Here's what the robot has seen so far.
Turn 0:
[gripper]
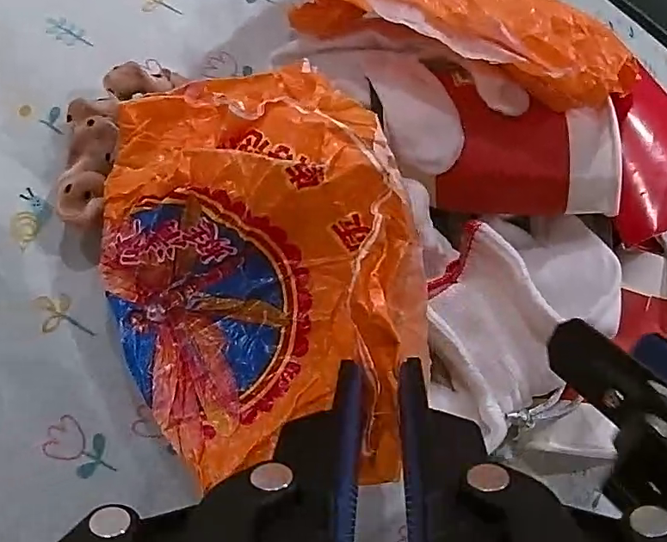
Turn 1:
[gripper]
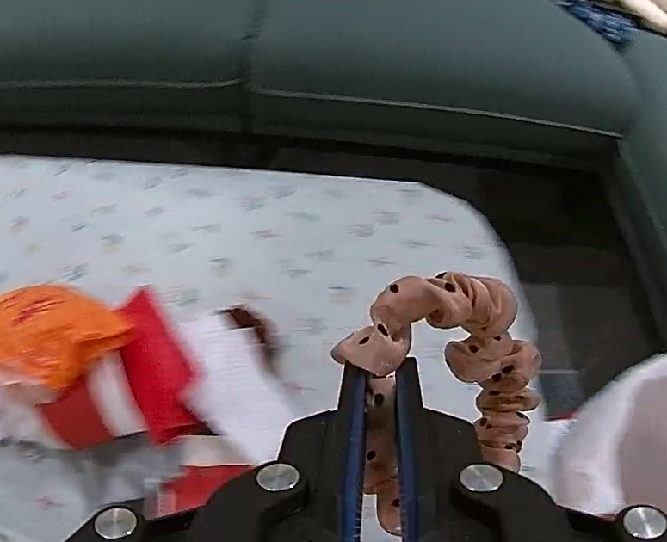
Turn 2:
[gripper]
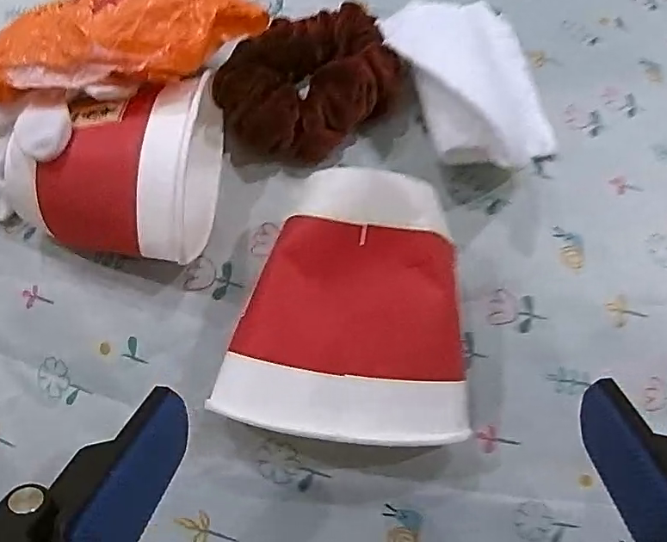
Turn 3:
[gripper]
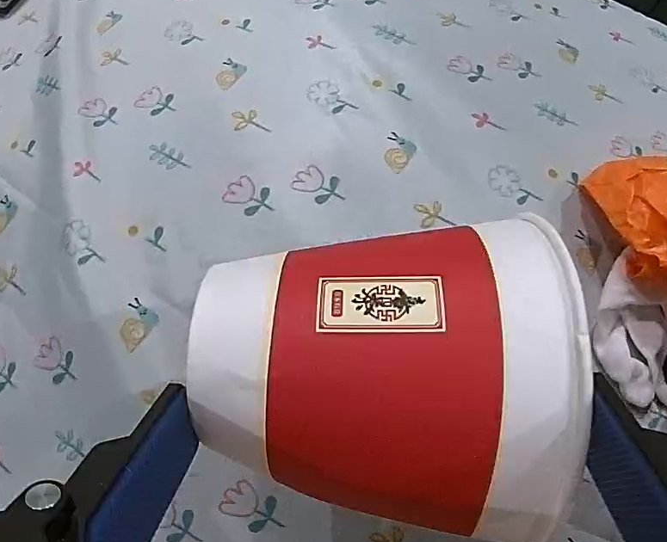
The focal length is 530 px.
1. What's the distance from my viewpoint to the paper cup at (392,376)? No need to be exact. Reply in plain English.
The paper cup at (392,376) sits about 10 centimeters away.
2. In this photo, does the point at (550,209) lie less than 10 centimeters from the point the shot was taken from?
no
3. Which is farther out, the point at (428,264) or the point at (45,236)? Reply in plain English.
The point at (45,236) sits farther back.
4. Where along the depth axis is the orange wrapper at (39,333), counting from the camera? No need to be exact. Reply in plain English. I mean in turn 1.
I'd estimate 28 centimeters.
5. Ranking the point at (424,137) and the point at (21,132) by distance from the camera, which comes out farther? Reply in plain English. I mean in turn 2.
I'd go with the point at (424,137).
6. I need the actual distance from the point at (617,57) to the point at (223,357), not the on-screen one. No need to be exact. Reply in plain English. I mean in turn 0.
Around 16 centimeters, point to point.
